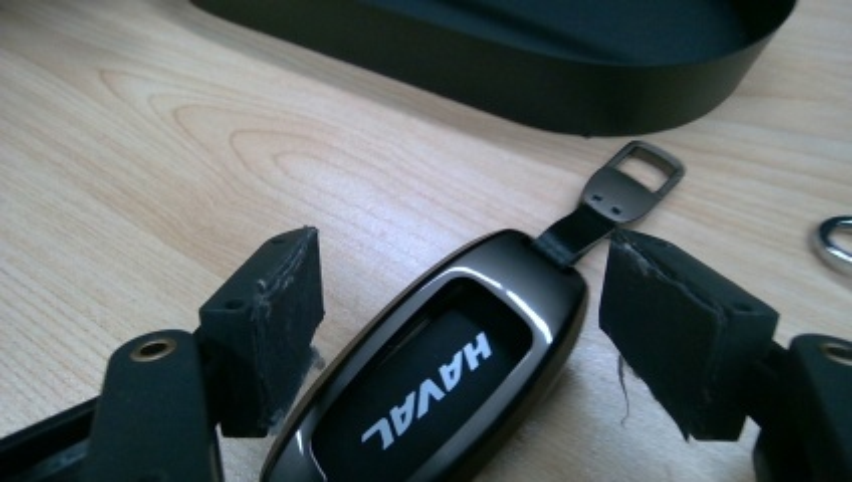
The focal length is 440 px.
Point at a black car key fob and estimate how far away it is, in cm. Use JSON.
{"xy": [431, 388], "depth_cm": 9.2}
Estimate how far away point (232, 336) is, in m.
0.064
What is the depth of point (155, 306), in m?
0.124
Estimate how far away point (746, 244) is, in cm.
13.5
